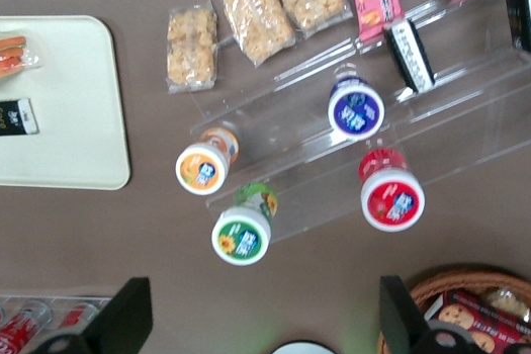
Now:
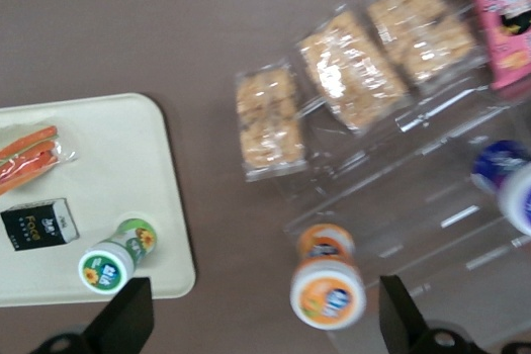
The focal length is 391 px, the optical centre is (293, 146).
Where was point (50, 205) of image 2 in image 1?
[15, 101]
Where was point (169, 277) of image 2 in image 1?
[108, 173]
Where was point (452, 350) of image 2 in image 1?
on the gripper
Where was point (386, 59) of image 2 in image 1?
[280, 7]
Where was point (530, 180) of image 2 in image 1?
[339, 95]
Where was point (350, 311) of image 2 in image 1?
[215, 181]
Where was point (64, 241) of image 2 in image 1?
[25, 132]
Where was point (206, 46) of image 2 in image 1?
out of view
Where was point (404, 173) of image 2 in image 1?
[297, 105]
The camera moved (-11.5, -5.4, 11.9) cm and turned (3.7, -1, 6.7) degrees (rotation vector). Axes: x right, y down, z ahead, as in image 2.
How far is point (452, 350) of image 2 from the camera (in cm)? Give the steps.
Match in image 1: it moves with the camera, so can't triangulate
Depth: about 9.1 cm
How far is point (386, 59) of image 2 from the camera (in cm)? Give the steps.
Match in image 1: (280, 7)
Lens distortion: small
Without the rotation = (280, 7) rotated by (-3.7, 1, -6.7) degrees = (273, 37)
Shift in x = 273 - 386 = -113 px
Pixels from centre = 273 - 293 = -20 px
Depth = (focal length * move right - pixels from centre * move ahead) / shift = (391 * (-11.5) - (-20) * 11.9) / (-113) = (-4496.5 - (-238)) / (-113) = -4258.5 / (-113) = 37.7 cm
